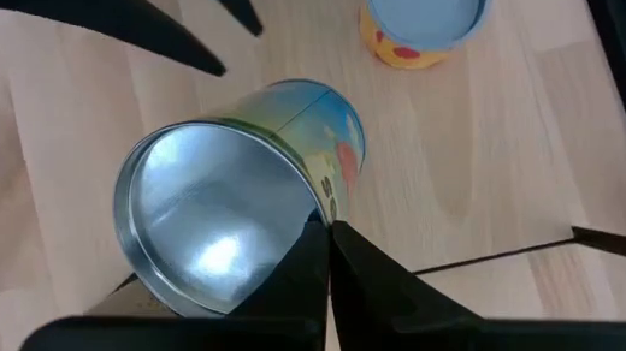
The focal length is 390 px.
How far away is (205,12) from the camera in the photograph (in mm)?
235

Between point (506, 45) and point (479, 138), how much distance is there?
0.192ft

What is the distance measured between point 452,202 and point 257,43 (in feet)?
0.490

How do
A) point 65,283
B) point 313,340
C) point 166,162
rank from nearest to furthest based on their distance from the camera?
1. point 313,340
2. point 166,162
3. point 65,283

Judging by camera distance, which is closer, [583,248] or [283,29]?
[283,29]

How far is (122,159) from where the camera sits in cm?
27.3

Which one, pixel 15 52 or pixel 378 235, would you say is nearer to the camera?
pixel 378 235

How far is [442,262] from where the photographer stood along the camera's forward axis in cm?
23.0

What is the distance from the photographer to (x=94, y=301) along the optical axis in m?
0.267

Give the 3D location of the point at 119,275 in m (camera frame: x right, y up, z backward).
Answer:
(-0.138, -0.071, -0.269)

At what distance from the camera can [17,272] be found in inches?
10.53

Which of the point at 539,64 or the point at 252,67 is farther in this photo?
the point at 539,64

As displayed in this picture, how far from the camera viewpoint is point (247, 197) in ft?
0.396

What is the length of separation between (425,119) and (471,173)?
0.134 ft

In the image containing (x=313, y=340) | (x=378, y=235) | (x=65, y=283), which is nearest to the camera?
(x=313, y=340)

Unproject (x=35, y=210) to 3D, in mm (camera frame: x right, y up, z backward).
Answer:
(-202, -26, -270)

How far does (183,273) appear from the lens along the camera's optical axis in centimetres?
12.5

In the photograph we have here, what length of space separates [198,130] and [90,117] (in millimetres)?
206

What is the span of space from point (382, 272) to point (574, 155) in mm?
267

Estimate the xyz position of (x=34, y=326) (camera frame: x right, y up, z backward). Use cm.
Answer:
(-20.0, -10.8, -26.6)

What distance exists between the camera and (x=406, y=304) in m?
0.063

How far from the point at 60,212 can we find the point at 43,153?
46 millimetres

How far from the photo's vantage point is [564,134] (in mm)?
281
